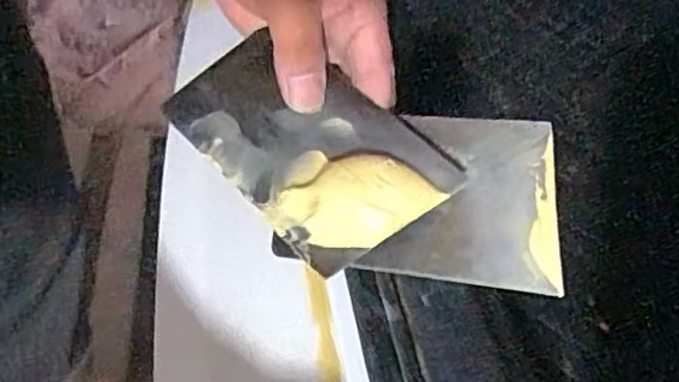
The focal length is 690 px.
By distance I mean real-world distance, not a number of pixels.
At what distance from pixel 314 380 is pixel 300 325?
3.6 cm

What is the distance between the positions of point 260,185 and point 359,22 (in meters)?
0.088

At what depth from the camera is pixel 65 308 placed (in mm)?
759

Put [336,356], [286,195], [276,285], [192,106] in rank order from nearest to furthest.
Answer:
1. [286,195]
2. [192,106]
3. [336,356]
4. [276,285]

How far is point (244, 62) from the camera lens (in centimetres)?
33.8

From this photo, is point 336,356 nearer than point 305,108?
No

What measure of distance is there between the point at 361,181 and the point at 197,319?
17.5 centimetres

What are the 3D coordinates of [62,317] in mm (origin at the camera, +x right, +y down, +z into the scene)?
(-304, 138, 755)

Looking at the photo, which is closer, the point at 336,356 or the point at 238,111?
the point at 238,111

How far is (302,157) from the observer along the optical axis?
314 millimetres

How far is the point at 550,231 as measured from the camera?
0.302 m

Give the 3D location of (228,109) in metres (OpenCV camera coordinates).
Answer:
(-0.053, -0.039, 0.332)

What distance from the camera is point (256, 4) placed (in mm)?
308

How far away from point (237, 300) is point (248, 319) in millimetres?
16

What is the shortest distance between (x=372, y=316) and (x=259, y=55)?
0.500 ft

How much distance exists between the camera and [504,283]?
305 mm

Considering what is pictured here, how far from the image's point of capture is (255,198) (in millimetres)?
308

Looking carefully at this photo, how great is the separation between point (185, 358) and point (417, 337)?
13.4 centimetres

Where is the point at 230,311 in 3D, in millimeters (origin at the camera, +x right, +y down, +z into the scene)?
(-66, 73, 415)

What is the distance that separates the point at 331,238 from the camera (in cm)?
29.3

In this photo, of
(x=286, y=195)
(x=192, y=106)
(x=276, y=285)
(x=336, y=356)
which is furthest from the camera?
(x=276, y=285)

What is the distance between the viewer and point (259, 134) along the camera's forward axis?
1.065ft

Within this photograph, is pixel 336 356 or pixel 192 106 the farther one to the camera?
pixel 336 356
